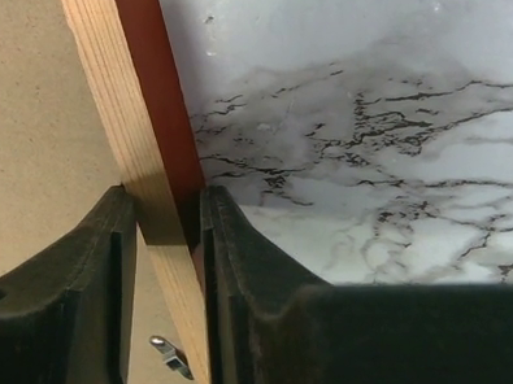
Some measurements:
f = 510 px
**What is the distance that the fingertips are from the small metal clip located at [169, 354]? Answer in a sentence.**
From the end effector fingertips to the small metal clip located at [169, 354] it is 8 centimetres.

